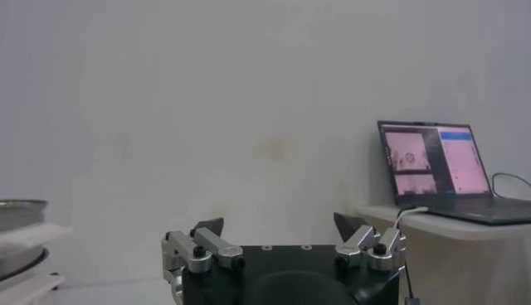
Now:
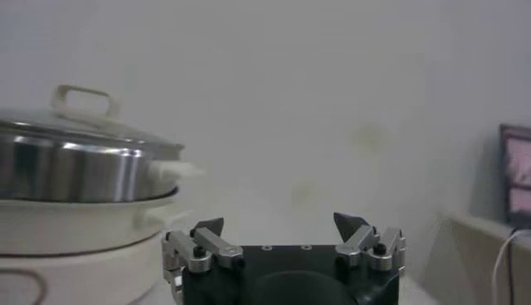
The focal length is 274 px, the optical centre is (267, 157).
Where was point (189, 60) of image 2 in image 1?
[63, 99]
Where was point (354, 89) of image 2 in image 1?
[248, 107]
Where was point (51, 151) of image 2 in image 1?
out of view
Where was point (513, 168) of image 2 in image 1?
[393, 158]
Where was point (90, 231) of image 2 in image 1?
out of view
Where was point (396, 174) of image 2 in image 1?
[302, 181]
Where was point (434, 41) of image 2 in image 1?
[311, 56]
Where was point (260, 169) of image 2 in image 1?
[165, 204]
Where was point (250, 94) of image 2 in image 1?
[141, 126]
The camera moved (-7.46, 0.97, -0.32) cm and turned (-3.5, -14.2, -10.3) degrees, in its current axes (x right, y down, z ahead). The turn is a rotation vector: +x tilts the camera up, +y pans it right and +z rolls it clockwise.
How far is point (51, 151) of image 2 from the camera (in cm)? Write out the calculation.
Same point in image 1: out of view, so can't triangulate
Estimated depth: about 27.1 cm
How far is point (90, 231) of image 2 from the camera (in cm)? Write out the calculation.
Same point in image 1: out of view, so can't triangulate
Estimated depth: about 29.8 cm
